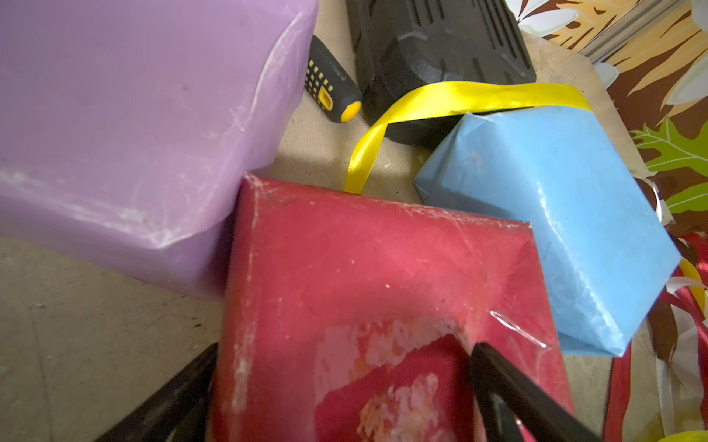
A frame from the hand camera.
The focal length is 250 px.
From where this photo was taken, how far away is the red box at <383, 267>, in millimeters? 83 millimeters
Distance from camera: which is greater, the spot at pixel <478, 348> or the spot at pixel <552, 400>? The spot at pixel <478, 348>
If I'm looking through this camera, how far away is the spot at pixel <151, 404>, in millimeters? 65 millimeters
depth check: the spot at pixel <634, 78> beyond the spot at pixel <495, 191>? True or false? True
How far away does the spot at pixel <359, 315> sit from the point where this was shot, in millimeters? 76 millimeters
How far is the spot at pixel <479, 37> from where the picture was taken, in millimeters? 184 millimeters
